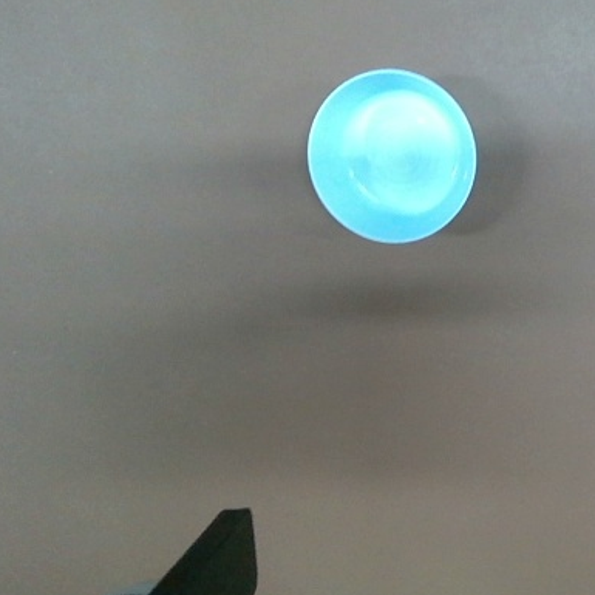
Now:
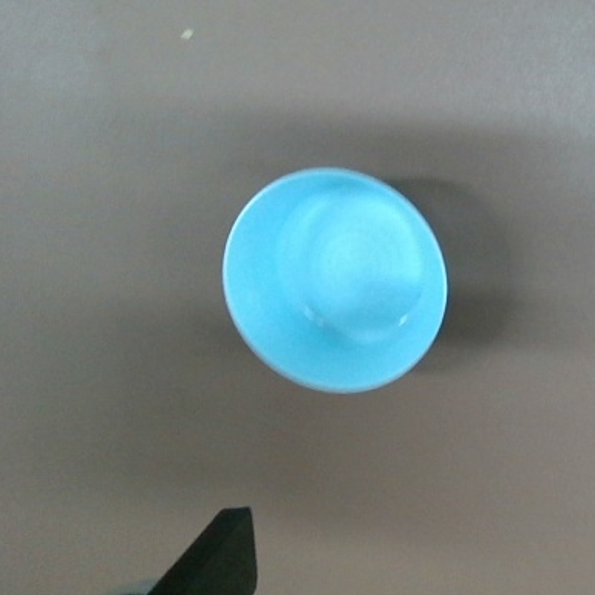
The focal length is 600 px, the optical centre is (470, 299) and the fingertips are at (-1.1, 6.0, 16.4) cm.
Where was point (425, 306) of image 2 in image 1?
[458, 173]
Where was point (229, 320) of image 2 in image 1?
[311, 197]
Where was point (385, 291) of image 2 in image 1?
[425, 167]
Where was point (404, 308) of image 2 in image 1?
[442, 176]
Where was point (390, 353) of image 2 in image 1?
[434, 210]
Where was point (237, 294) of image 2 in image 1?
[318, 177]
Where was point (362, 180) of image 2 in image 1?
[408, 74]
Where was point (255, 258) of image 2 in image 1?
[329, 156]
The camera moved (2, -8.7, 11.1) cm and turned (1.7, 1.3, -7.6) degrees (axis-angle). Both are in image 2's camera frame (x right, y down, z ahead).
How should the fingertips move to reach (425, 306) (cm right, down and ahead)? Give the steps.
In image 1: (458, 173)
Lens distortion: small
Corrected for the turn = (458, 173) rotated by (-1.7, -1.3, 7.6) degrees = (460, 190)
Shift in y = 190 − 306 = -116 px
Pixels from centre = 190 − 299 = -109 px
Depth = (focal length × move down − pixels from centre × move ahead) ÷ shift = (600 × (-8.7) − (-109) × 11.1) ÷ (-116) = (-5220 − (-1209.9)) ÷ (-116) = -4010.1 ÷ (-116) = 34.6 cm
Right of the camera = (x − centre x) × depth ÷ focal length = (425 − 470) × 34.6 ÷ 600 = -2.6 cm
Down from the camera = (y − centre y) × depth ÷ focal length = (306 − 299) × 34.6 ÷ 600 = 0.4 cm
From the fingertips = (right, down, depth) − fingertips = (-2.6, 0.4, 34.6) − (-1.1, 6.0, 16.4) = (-1.5, -5.6, 18.2) cm
If I closed now, would that point be between the fingertips? no
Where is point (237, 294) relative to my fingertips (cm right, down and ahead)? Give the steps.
In image 1: (318, 177)
Lens distortion: small
Corrected for the turn = (318, 177) rotated by (-1.7, -1.3, 7.6) degrees = (321, 175)
Shift in y = 175 − 294 = -119 px
Pixels from centre = 175 − 299 = -124 px
Depth = (focal length × move down − pixels from centre × move ahead) ÷ shift = (600 × (-8.7) − (-124) × 11.1) ÷ (-119) = (-5220 − (-1376.4)) ÷ (-119) = -3843.6 ÷ (-119) = 32.3 cm
Right of the camera = (x − centre x) × depth ÷ focal length = (237 − 470) × 32.3 ÷ 600 = -12.5 cm
Down from the camera = (y − centre y) × depth ÷ focal length = (294 − 299) × 32.3 ÷ 600 = -0.3 cm
From the fingertips = (right, down, depth) − fingertips = (-12.5, -0.3, 32.3) − (-1.1, 6.0, 16.4) = (-11.4, -6.3, 15.9) cm
If I closed now, would that point be between the fingertips? no
